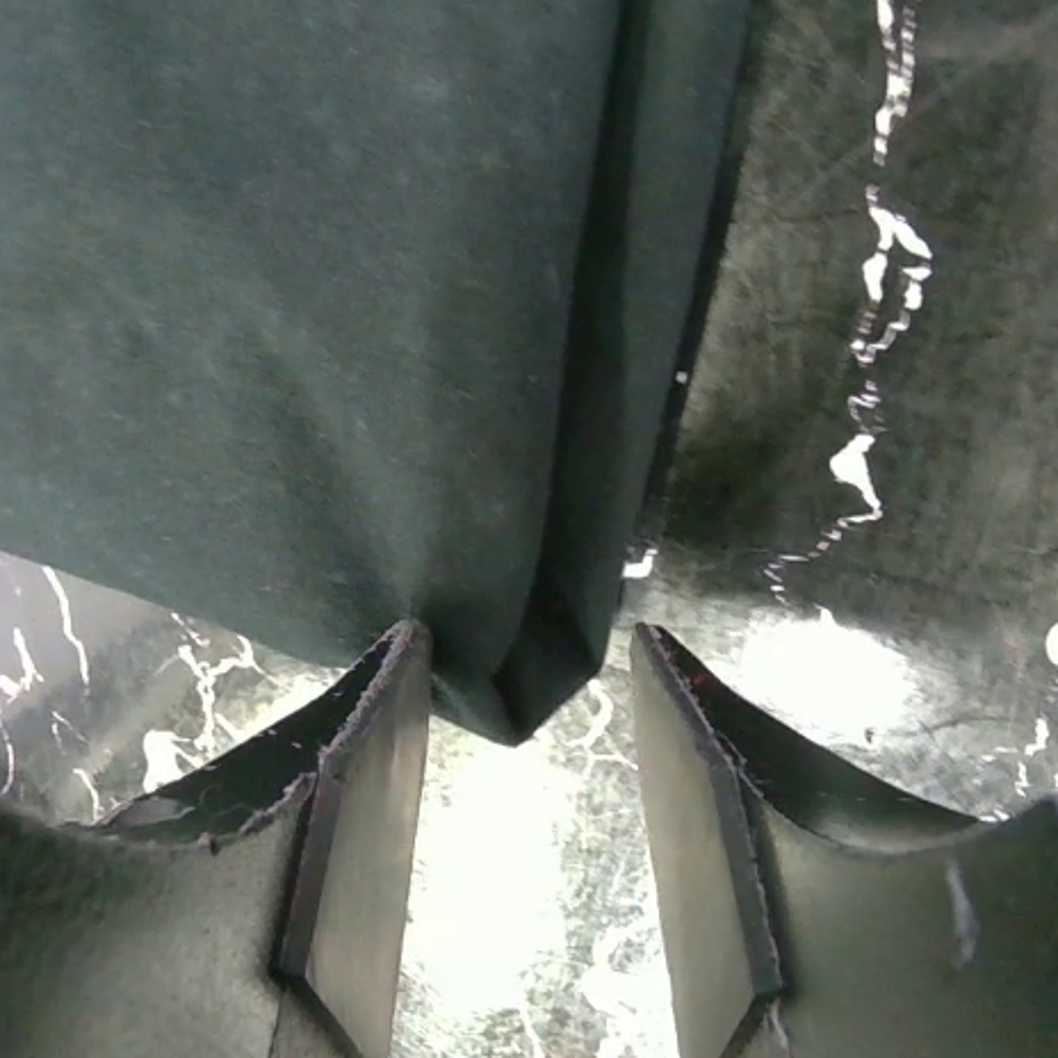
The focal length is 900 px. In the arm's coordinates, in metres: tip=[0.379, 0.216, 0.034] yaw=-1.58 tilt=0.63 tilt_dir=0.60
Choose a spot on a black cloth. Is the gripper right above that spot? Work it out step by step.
Black cloth: at (267, 290)
Spot straight below the gripper: (544, 624)
Offset right in the picture ~ -0.042 m
Offset up in the picture ~ 0.057 m
Picture right, in the arm's axes = (cos(yaw), sin(yaw)) = (cos(-1.58), sin(-1.58)) = (-0.009, -1.000)
Picture up, in the arm's axes = (-sin(yaw), cos(yaw)) = (1.000, -0.009)
Move = offset right * picture right + offset up * picture up = -0.042 * (-0.009, -1.000) + 0.057 * (1.000, -0.009) = (0.057, 0.041) m
Goal = tip + move = (0.379, 0.216) + (0.057, 0.041) = (0.436, 0.257) m
Distance to move = sqrt(0.057**2 + 0.041**2) = 0.070 m
Lined up (within 0.02 m)? 0.070 >= 0.02, so no
